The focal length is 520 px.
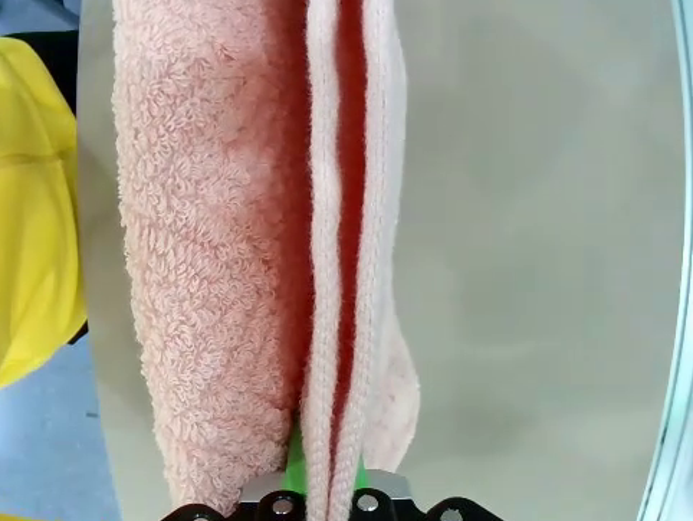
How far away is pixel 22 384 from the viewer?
61.63 inches

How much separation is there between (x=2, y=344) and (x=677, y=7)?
833 millimetres

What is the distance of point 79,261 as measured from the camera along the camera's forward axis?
514mm

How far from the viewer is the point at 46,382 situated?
1546 mm

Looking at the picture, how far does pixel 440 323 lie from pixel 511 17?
0.28m

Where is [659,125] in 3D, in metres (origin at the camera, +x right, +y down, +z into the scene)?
(0.287, -0.128, 0.411)

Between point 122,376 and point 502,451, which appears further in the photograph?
point 122,376

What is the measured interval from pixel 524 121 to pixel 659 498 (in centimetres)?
55.5

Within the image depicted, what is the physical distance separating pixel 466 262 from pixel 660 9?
0.32m

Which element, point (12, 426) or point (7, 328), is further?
point (12, 426)

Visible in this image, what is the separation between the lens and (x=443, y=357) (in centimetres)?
46.5

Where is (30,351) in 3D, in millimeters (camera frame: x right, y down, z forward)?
(-330, 91, 472)

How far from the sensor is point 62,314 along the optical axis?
0.51m

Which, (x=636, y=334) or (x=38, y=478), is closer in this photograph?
(x=636, y=334)

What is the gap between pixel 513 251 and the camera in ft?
1.46

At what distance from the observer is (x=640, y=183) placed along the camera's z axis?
16.56 inches

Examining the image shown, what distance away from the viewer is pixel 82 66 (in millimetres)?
480
